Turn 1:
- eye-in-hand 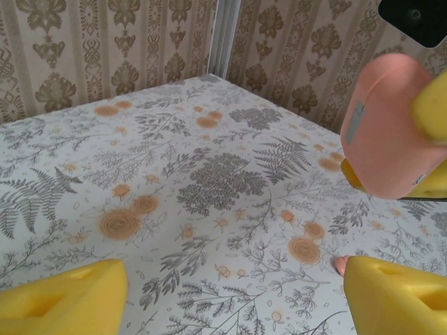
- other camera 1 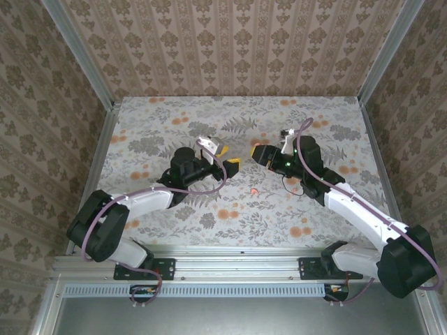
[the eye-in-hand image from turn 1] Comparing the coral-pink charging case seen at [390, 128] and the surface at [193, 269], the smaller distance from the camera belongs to the coral-pink charging case seen at [390, 128].
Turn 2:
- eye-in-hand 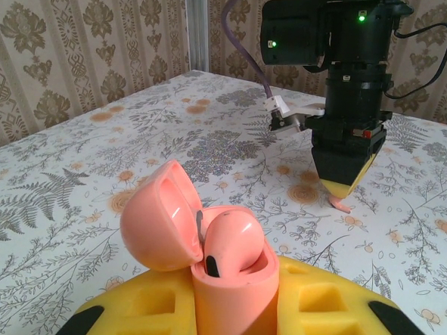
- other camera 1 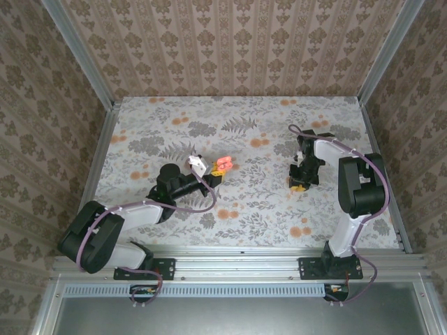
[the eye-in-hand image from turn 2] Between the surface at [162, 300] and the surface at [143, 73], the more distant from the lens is the surface at [143, 73].
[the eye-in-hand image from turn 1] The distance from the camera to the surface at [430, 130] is 0.086 meters.
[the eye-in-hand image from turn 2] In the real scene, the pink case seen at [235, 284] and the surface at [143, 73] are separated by 0.711 meters, point to point.
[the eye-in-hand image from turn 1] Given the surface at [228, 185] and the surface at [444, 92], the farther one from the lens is the surface at [228, 185].
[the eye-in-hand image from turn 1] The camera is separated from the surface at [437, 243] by 0.408 meters.
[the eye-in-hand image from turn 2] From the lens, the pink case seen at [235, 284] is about 0.062 meters away.
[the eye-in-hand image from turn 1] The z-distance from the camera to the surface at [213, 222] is 0.367 meters.
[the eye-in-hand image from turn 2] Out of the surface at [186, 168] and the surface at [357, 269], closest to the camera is the surface at [357, 269].
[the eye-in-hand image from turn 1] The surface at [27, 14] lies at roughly 0.413 meters from the camera.
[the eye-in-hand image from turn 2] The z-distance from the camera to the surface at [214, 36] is 0.791 meters.
